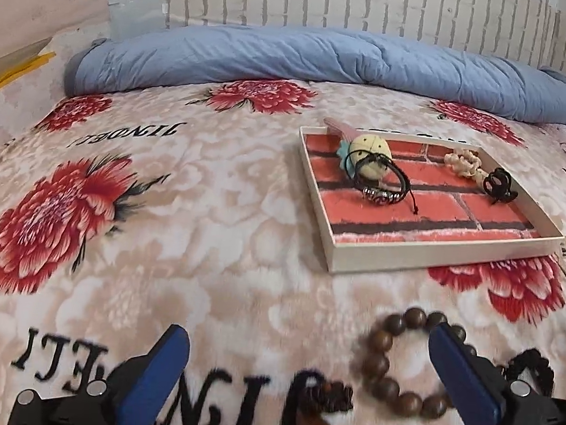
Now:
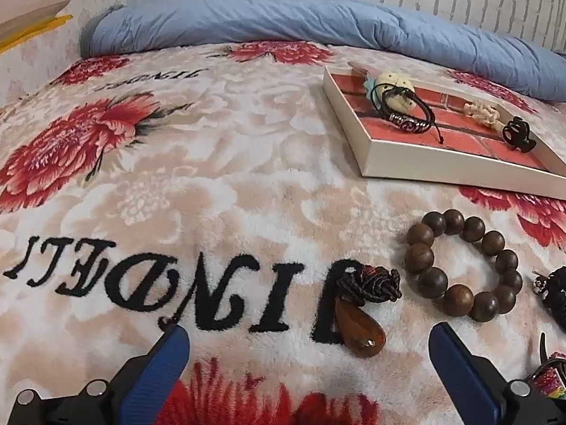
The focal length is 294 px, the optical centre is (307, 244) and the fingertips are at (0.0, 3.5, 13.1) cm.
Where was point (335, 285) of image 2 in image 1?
[296, 398]
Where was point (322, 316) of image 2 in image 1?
[285, 424]
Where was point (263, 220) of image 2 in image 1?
[233, 331]
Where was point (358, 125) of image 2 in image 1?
[324, 219]
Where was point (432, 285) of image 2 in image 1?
[384, 393]
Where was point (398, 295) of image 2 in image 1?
[350, 407]
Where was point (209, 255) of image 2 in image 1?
[189, 368]
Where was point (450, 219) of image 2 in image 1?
[412, 318]
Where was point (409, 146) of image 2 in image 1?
[374, 245]
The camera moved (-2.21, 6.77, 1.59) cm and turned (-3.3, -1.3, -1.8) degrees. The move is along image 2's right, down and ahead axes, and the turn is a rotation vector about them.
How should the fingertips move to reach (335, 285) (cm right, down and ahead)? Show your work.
Same point in image 1: (296, 398)
Lens distortion: too large to triangulate
Estimated depth ~ 17.0 cm
Right of the camera = (x - centre x) * depth / focal length = (335 - 307) * 17.0 / 294 = 1.6 cm
Down from the camera = (y - centre y) * depth / focal length = (285 - 244) * 17.0 / 294 = 2.4 cm
Offset = (right, down, depth) - fingertips = (1.6, 2.4, 17.0) - (0.0, 3.5, 13.1) = (1.6, -1.1, 3.9) cm
Would the fingertips close on that exact spot? no
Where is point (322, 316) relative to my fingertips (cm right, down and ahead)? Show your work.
Same point in image 1: (285, 424)
Lens distortion: too large to triangulate
Estimated depth ~ 15.5 cm
Right of the camera = (x - centre x) * depth / focal length = (322 - 307) * 15.5 / 294 = 0.8 cm
Down from the camera = (y - centre y) * depth / focal length = (316 - 244) * 15.5 / 294 = 3.8 cm
Offset = (right, down, depth) - fingertips = (0.8, 3.8, 15.5) - (0.0, 3.5, 13.1) = (0.8, 0.3, 2.4) cm
Would the fingertips close on that exact spot? no
